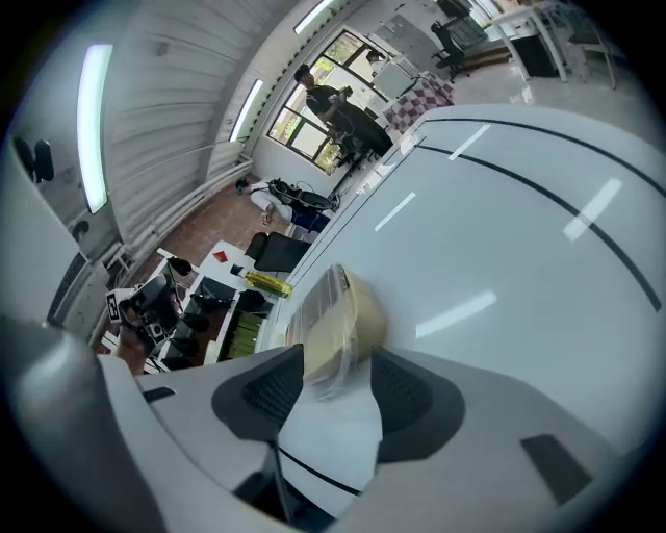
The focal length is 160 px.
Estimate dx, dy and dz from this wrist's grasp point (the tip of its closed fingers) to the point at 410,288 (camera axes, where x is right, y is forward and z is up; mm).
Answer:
(81, 39, 33)

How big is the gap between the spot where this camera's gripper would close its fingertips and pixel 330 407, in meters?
0.130

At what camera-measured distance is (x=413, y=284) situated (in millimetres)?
144

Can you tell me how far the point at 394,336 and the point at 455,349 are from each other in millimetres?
57

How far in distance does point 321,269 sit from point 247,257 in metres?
1.890

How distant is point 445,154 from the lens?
0.168 meters

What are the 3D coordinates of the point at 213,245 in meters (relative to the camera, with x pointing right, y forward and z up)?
(-2.047, 2.289, 0.390)

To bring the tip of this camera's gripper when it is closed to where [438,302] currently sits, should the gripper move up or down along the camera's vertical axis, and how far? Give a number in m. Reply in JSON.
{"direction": "up", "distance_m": 0.025}

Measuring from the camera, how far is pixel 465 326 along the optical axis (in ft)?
0.296

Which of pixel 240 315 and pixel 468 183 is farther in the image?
pixel 240 315

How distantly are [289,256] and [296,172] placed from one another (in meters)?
3.756

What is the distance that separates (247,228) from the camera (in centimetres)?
294.0

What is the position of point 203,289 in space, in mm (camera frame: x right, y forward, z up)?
(-1410, 1409, -234)

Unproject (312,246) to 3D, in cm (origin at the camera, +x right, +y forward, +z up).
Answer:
(-7.5, 53.1, 7.4)

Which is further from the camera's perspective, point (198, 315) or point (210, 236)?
point (210, 236)

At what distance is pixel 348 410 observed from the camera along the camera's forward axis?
13.8cm

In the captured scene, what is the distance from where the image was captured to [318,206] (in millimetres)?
2058

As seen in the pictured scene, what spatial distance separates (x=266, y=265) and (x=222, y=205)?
2498mm

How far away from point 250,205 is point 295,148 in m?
2.235

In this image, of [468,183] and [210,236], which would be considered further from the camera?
[210,236]

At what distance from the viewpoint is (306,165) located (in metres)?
4.099

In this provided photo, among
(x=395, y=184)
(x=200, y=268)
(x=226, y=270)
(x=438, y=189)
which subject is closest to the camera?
(x=438, y=189)

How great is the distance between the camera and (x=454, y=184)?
5.52 inches

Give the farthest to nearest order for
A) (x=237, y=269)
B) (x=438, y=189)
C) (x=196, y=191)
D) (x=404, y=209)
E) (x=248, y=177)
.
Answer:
(x=248, y=177) → (x=196, y=191) → (x=237, y=269) → (x=404, y=209) → (x=438, y=189)

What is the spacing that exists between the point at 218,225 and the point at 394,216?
3.337m

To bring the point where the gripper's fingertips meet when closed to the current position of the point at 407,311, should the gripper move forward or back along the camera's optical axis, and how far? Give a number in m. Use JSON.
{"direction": "forward", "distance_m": 0.032}

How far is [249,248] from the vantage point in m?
1.599
